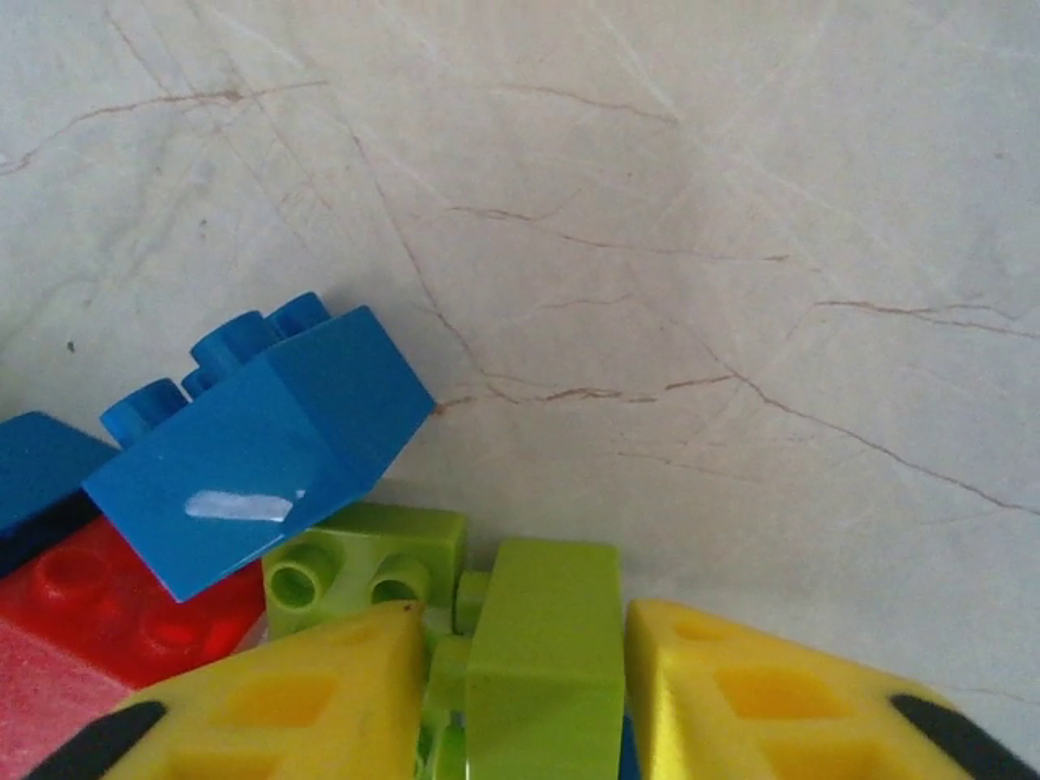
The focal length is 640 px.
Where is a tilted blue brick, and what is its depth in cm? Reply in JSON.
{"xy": [262, 447], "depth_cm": 7.3}
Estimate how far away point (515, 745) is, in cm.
8.0
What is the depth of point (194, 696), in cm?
6.5
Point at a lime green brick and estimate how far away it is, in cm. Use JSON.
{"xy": [545, 642], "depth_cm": 8.0}
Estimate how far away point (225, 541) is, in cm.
7.6
